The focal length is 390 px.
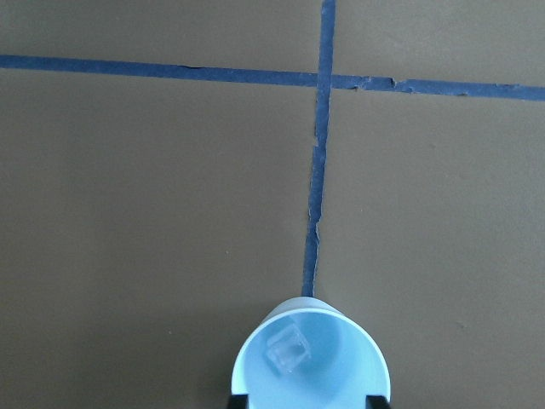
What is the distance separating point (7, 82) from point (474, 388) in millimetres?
398

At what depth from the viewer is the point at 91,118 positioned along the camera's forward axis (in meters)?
0.285

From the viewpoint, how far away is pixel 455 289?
273mm

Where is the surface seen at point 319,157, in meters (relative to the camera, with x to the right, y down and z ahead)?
(0.033, -0.033, 0.279)

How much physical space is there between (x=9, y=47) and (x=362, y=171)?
274 mm

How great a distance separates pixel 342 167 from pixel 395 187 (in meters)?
0.040

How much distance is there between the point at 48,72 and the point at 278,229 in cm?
20.4

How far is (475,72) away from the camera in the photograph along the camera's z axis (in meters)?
0.277

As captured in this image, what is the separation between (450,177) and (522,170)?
1.96 inches

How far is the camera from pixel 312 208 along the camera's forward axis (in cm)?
27.8

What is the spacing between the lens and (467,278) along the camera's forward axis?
27.3 cm

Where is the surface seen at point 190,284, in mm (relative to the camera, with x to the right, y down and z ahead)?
(-59, 57, 279)

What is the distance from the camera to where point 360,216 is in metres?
0.277

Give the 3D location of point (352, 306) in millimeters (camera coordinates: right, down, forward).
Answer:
(55, 72, 274)

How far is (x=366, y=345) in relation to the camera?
211mm

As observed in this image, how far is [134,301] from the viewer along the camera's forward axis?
28.0cm

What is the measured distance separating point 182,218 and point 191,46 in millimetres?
124

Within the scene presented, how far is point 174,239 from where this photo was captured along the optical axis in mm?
280
